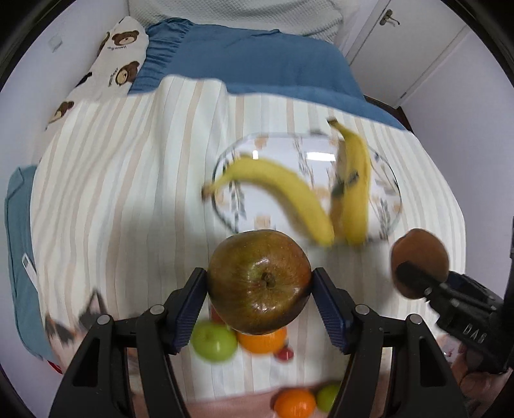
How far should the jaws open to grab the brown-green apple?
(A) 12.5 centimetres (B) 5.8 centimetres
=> B
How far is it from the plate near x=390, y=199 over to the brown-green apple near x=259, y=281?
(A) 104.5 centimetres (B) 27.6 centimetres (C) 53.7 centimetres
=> B
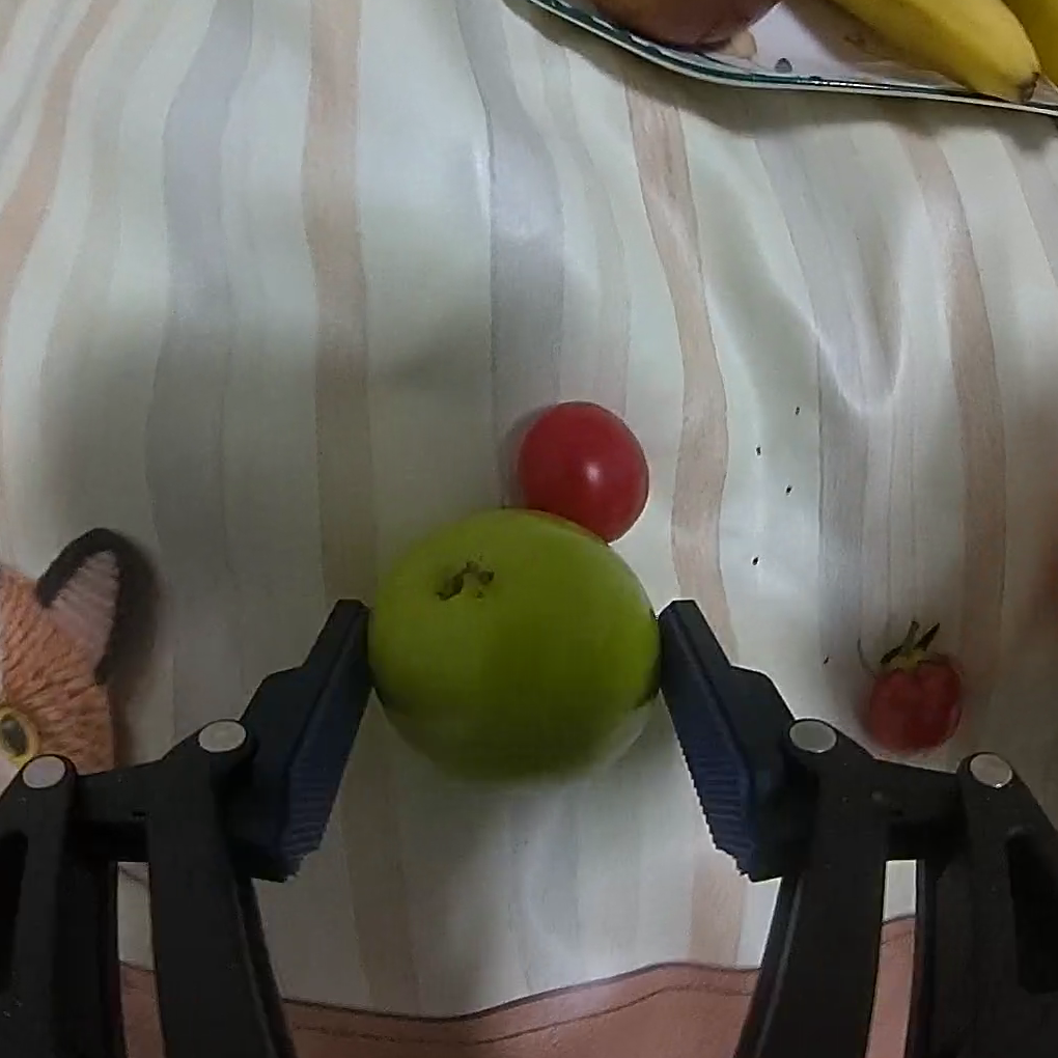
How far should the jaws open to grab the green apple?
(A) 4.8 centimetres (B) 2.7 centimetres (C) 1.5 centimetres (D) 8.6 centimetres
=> A
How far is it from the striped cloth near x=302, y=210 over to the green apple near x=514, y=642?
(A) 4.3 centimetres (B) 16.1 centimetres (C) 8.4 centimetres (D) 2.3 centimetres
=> C
